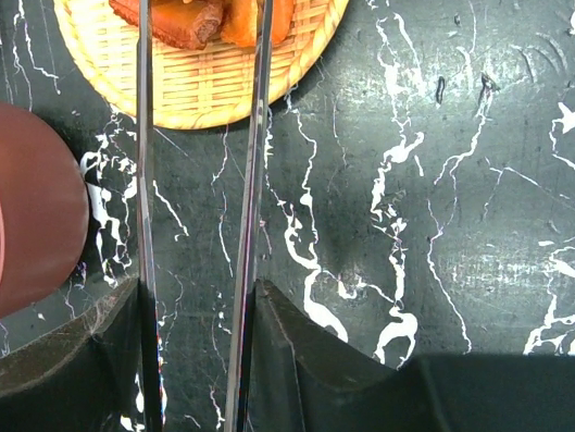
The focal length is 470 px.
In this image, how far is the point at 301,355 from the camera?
8.4 cm

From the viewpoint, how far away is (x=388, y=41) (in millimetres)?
262

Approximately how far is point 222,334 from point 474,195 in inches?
6.71

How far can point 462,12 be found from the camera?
0.834 feet

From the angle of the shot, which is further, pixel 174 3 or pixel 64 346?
pixel 174 3

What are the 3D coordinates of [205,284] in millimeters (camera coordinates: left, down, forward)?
(53, 45, 302)

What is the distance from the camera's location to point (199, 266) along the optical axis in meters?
0.30

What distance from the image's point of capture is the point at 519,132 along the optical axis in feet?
0.84

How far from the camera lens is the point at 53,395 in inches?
2.44

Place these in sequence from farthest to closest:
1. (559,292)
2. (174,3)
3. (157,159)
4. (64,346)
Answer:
(157,159), (559,292), (174,3), (64,346)

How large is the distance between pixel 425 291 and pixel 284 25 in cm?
16.3

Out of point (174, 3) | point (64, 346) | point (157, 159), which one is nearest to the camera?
point (64, 346)

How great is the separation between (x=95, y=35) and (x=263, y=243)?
16.2 centimetres

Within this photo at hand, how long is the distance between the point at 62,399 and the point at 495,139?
0.812 feet

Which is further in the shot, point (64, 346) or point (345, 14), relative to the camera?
point (345, 14)

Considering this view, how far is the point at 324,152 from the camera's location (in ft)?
0.91

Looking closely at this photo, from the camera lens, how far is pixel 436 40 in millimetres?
258

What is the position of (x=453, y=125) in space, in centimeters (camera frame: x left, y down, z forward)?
(-8.5, -4.7, 26.2)

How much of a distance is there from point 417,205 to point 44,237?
20.9 centimetres

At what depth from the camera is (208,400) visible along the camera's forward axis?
31.4 centimetres

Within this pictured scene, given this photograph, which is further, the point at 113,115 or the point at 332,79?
the point at 113,115

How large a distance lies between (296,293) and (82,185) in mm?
152

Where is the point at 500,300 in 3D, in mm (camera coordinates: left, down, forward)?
(-113, 46, 270)
